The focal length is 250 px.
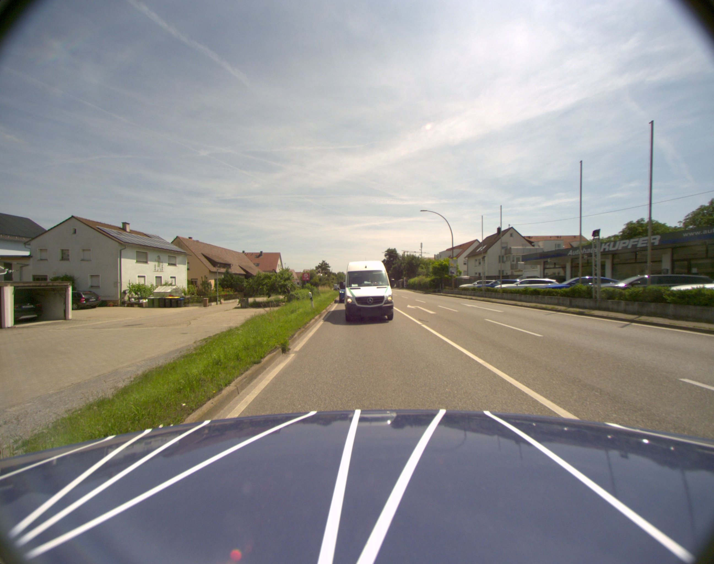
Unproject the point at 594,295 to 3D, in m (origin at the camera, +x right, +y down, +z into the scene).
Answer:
(10.44, 0.48, 11.09)

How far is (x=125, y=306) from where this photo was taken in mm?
26085

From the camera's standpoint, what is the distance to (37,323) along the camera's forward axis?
50.1ft

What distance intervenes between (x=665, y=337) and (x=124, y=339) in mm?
18468

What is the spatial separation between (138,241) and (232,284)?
14.2 m

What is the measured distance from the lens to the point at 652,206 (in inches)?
370

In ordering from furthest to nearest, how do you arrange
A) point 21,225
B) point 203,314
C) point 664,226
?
point 664,226 → point 21,225 → point 203,314

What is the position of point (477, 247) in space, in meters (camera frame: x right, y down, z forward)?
(27.21, -8.50, 57.26)

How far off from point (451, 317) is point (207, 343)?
1005cm

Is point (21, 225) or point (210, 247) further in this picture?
point (210, 247)

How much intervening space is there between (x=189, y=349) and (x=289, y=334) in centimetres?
423

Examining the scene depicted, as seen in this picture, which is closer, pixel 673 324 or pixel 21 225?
pixel 673 324

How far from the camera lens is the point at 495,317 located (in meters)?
10.9

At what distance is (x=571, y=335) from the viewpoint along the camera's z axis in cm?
715

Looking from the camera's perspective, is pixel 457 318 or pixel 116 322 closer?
pixel 457 318

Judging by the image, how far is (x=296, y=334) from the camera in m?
7.48

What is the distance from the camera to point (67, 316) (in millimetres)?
16144

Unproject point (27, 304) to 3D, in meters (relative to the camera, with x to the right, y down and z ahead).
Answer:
(-19.61, 1.16, 14.88)

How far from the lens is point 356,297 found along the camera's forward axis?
9.59 m

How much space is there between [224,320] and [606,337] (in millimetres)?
17483

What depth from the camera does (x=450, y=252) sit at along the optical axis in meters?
78.0

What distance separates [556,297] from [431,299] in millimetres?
9700

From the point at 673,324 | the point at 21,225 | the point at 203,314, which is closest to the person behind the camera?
the point at 673,324
